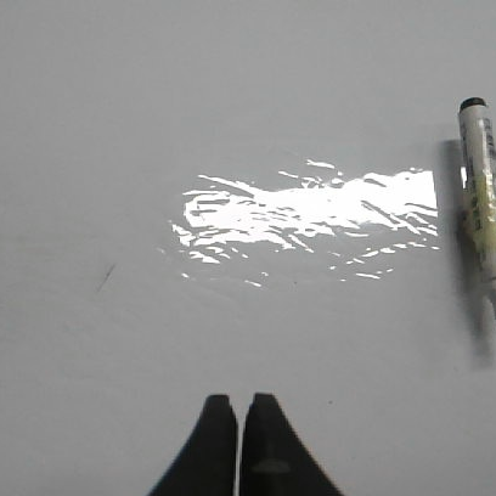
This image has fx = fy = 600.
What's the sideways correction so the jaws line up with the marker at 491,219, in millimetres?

Just about 124 millimetres right.

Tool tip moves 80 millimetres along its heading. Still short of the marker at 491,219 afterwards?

yes

